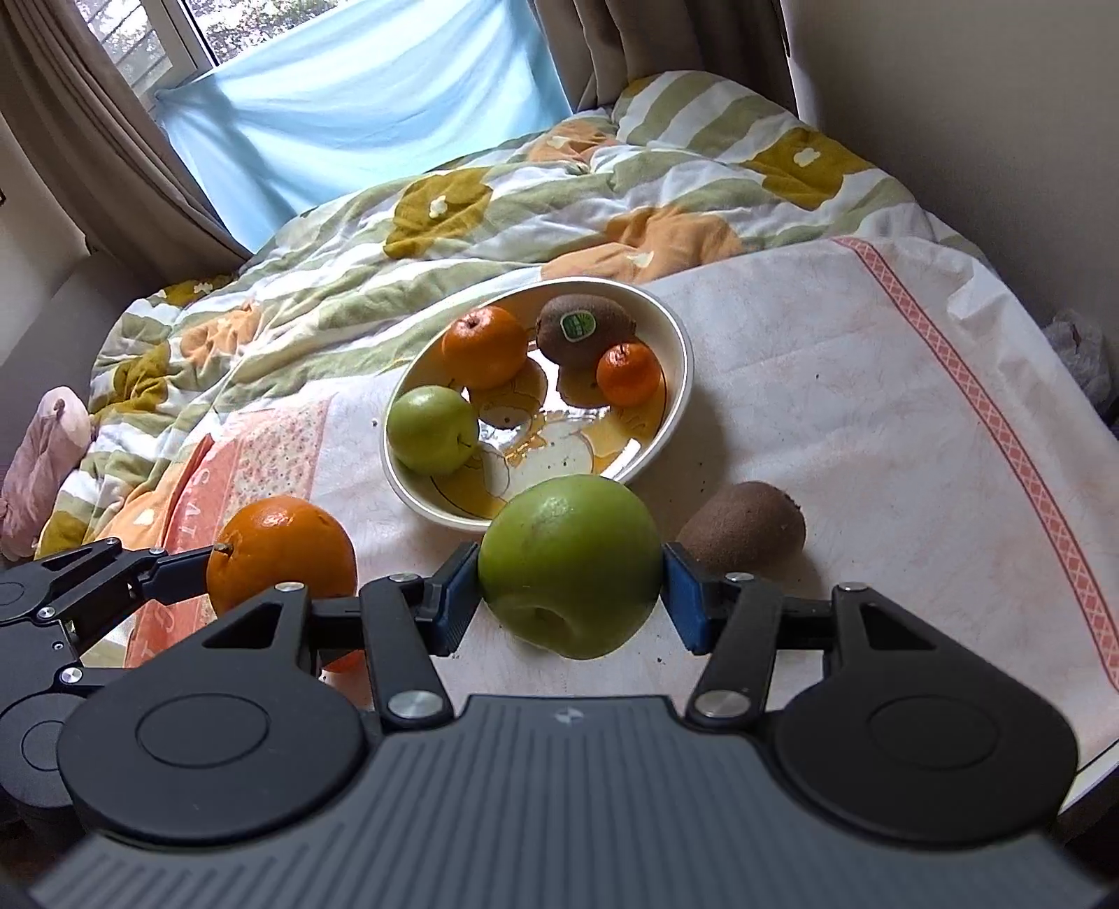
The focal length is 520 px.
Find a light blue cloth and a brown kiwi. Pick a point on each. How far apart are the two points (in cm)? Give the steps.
Light blue cloth: at (375, 93), depth ≈ 119.0 cm
Brown kiwi: at (577, 326), depth ≈ 31.1 cm
Gap across the image ≈ 105.3 cm
Depth gap = 119.0 − 31.1 = 87.9 cm
Total distance = √(gap across the image² + depth gap²) = √(105.3² + 87.9²) = 137.2 cm
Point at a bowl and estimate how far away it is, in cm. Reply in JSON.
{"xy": [550, 424], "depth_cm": 32.0}
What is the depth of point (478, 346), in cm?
32.8
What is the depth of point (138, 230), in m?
1.112
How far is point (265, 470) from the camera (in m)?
0.393
